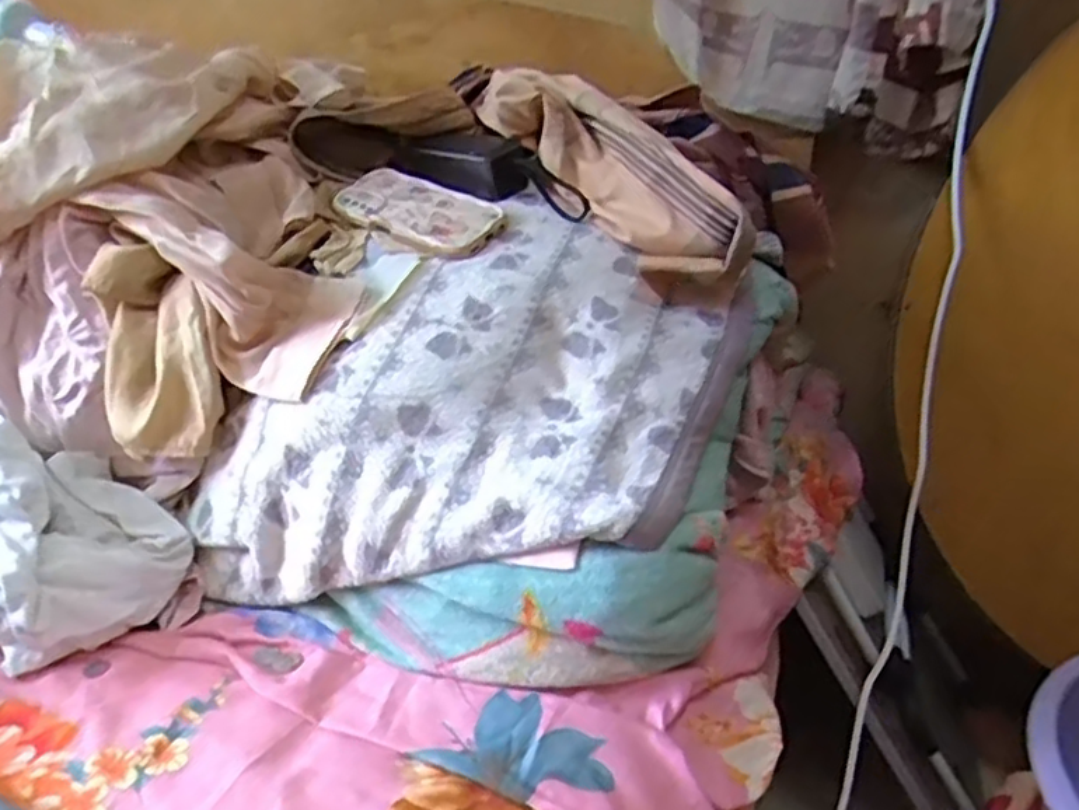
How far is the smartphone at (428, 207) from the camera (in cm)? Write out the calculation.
Edge pixels: (340, 189), (488, 238)
Physical size parallel to the image plane: about 14.9 cm
Apparent size = sqrt((488 - 340)^2 + (238 - 189)^2) = 156 px
Focal length: about 810 px
Distance from the camera = focal length * physical size / apparent size = 810 * 14.9 / 156 = 77.4 cm
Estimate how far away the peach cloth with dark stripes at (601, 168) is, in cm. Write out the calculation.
Edge pixels: (500, 68), (739, 268)
Physical size parallel to the image plane: about 29.6 cm
Apparent size = sqrt((739 - 500)^2 + (268 - 68)^2) = 312 px
Distance from the camera = focal length * physical size / apparent size = 810 * 29.6 / 312 = 76.8 cm
